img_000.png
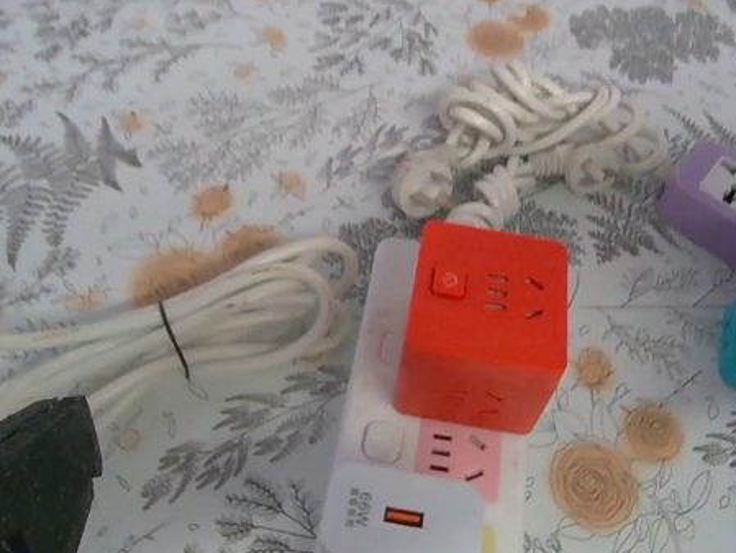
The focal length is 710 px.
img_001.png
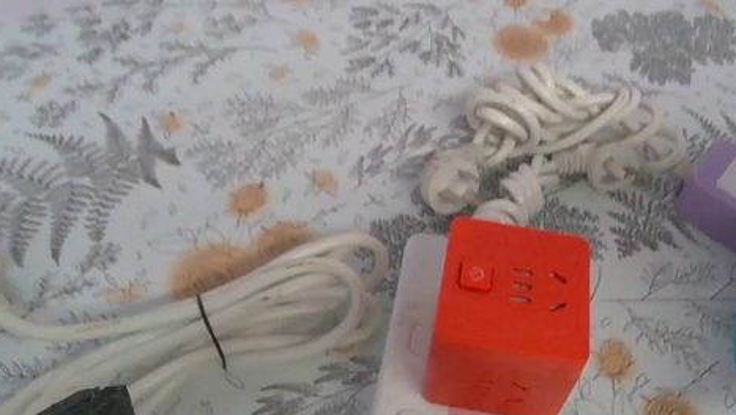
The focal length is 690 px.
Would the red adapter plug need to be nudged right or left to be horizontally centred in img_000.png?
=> Left.
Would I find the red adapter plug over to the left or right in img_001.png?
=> Right.
